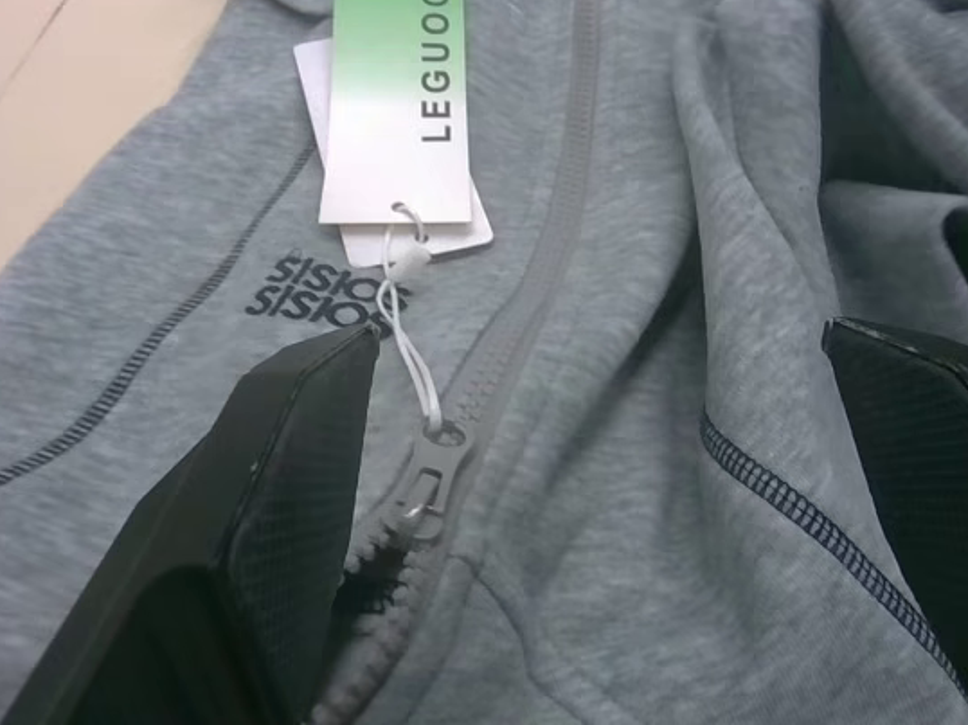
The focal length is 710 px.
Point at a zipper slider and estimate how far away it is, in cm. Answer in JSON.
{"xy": [412, 517], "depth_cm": 12.4}
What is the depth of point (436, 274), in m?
0.171
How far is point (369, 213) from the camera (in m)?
0.173
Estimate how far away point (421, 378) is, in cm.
15.0
